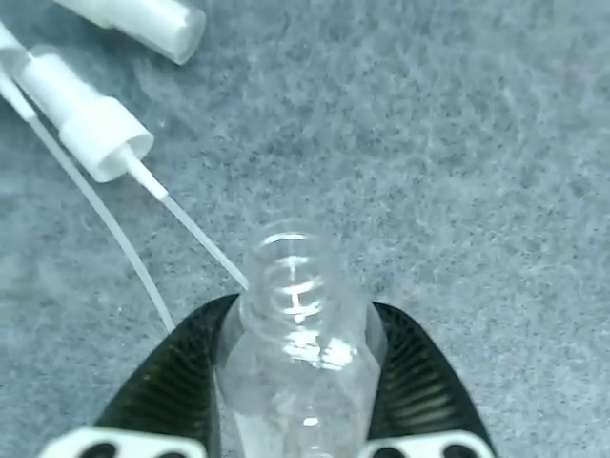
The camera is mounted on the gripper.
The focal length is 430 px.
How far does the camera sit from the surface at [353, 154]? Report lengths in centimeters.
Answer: About 15.6 cm.
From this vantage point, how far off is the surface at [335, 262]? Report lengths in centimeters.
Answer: About 16.6 cm.
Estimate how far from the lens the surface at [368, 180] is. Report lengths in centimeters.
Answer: About 15.9 cm.
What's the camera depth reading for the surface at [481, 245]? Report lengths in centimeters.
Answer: About 16.8 cm.
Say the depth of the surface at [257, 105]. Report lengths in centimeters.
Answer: About 14.9 cm.
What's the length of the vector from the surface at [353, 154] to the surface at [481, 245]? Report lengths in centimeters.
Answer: About 6.3 cm.
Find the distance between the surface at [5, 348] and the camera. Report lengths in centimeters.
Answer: About 16.8 cm.
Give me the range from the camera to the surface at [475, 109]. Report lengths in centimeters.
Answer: About 15.4 cm.
